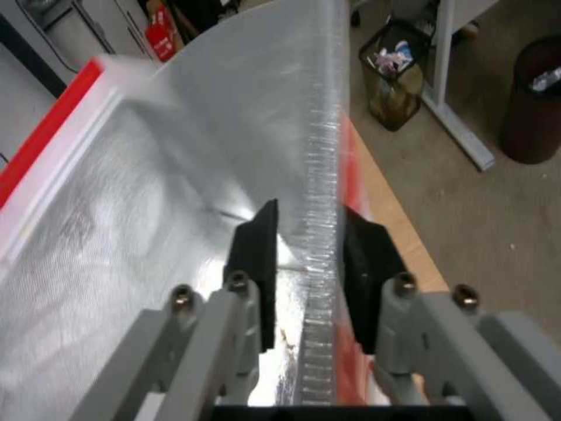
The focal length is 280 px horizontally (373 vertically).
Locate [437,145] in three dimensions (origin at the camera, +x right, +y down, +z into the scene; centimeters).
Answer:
(67.1, -21.2, 120.9)

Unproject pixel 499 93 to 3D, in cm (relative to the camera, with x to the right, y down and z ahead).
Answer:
(92.9, -37.6, 119.1)

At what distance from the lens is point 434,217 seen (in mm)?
1091

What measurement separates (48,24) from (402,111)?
5.056 ft

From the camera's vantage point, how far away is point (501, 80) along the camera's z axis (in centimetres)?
121.3

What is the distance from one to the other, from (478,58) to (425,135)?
39.7 centimetres

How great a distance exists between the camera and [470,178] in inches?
43.41

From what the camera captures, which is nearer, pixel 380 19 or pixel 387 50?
pixel 387 50

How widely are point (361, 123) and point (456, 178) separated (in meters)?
0.47

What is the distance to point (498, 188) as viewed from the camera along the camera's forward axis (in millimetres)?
1050

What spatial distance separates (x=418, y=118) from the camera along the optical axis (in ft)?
4.26

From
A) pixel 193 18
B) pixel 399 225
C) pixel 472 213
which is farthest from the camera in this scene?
pixel 193 18

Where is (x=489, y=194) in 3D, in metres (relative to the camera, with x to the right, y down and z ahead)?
(0.785, -0.049, 1.054)

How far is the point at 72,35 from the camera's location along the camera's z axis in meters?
1.24

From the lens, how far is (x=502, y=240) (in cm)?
97.6

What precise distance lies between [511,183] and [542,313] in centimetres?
36.5

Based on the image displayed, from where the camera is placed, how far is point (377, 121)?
1373 mm

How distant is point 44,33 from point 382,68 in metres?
1.37

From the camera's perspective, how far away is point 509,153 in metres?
1.07

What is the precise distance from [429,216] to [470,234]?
145 mm

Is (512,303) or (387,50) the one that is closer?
(512,303)

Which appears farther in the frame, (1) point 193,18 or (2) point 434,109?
(1) point 193,18

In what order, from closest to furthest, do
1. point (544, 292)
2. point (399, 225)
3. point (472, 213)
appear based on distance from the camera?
point (399, 225) → point (544, 292) → point (472, 213)
